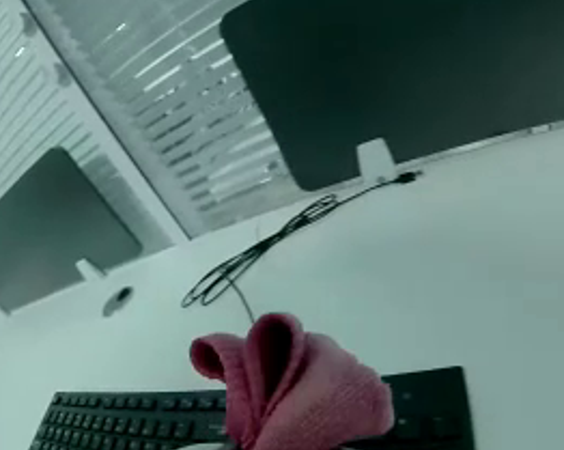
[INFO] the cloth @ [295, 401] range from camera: 86 mm
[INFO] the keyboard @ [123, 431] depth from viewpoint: 226 mm
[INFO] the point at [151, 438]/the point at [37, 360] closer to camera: The point at [151, 438]
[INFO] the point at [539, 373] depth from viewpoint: 153 mm
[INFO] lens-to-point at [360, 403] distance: 83 mm
